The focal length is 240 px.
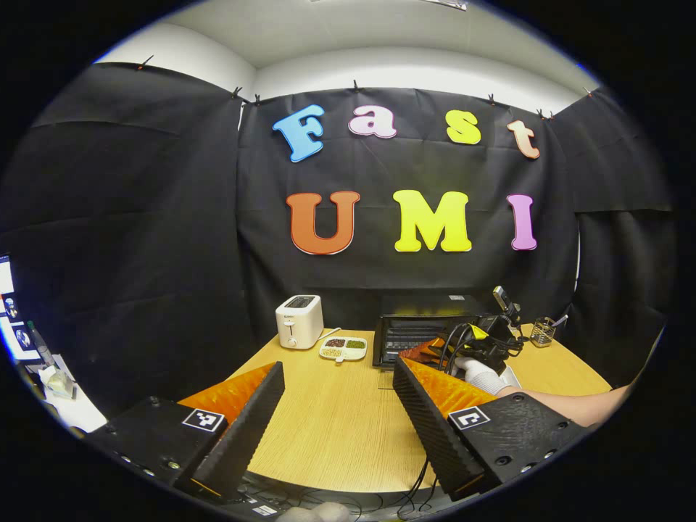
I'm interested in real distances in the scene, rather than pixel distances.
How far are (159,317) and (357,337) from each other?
730 mm

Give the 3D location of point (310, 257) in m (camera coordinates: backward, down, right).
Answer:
(-0.965, -0.016, -0.157)

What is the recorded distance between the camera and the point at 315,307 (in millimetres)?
762

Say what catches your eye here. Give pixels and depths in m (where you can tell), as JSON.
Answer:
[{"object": "white divided dish", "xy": [344, 349], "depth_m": 0.697}, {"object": "white toaster", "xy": [299, 320], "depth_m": 0.691}, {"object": "oven", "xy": [420, 325]}, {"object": "wooden table", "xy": [335, 435], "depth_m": 0.333}]

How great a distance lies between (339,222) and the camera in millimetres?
952

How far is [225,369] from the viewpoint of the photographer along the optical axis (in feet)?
2.729

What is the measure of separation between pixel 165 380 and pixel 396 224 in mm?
1189

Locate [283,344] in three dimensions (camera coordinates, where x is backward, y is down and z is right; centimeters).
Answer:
(-71.5, 32.2, -21.8)

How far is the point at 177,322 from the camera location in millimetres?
664

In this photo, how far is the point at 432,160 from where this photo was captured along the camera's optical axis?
35.22 inches

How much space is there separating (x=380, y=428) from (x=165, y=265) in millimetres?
853

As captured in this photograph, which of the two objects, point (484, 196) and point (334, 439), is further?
point (484, 196)

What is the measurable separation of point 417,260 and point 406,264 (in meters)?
0.051

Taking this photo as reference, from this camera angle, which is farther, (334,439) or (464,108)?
(464,108)

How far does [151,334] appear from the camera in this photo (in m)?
0.559

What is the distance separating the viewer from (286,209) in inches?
38.21

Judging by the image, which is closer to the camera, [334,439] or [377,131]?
[334,439]

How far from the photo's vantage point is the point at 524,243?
814 millimetres
